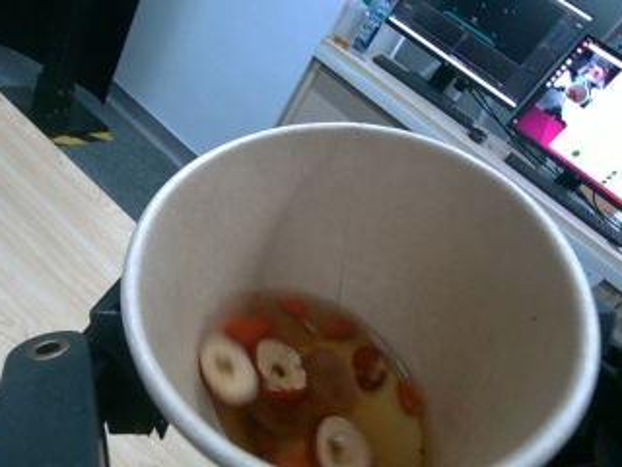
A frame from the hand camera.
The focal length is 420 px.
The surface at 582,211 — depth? 136 centimeters.
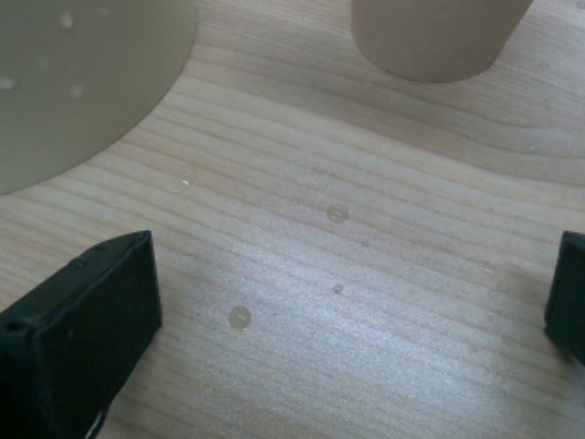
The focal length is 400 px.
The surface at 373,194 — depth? 11 centimeters.
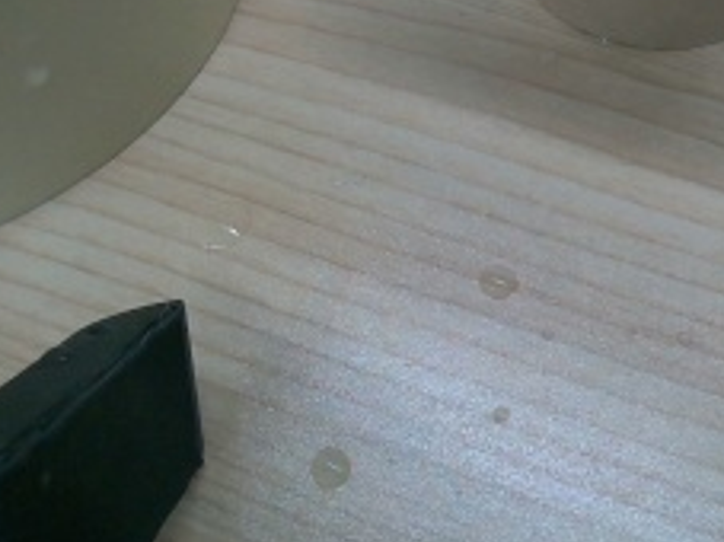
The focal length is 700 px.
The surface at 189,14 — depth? 13 centimeters.
